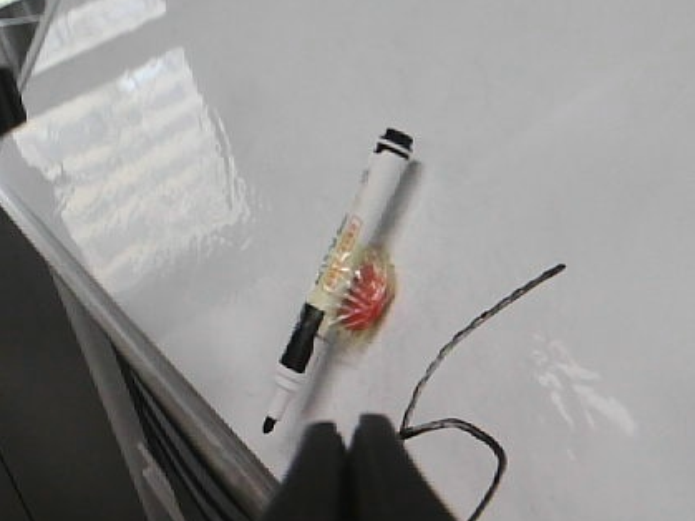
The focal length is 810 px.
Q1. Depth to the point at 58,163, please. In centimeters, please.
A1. From the lens, the point at 58,163 is about 69.7 cm away.

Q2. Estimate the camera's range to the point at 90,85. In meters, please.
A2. The point at 90,85 sits 0.693 m from the camera.

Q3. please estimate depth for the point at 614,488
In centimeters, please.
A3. The estimated depth of the point at 614,488 from the camera is 24.6 cm.

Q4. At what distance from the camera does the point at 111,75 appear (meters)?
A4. The camera sees the point at 111,75 at a depth of 0.659 m.

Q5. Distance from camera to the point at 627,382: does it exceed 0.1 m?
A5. yep

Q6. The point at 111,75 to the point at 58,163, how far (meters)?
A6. The point at 111,75 and the point at 58,163 are 0.095 m apart.

